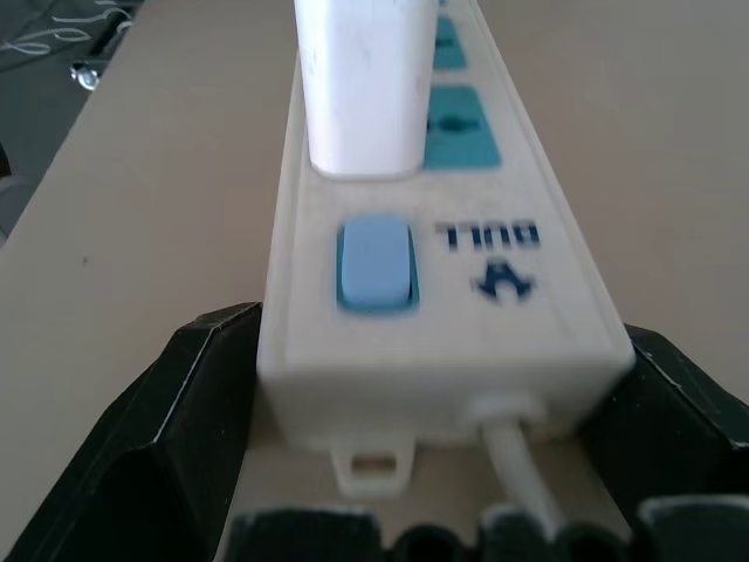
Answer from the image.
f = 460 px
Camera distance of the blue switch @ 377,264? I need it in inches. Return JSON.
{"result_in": 3.1}
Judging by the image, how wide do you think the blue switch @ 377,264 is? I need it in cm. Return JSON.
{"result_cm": 1.4}
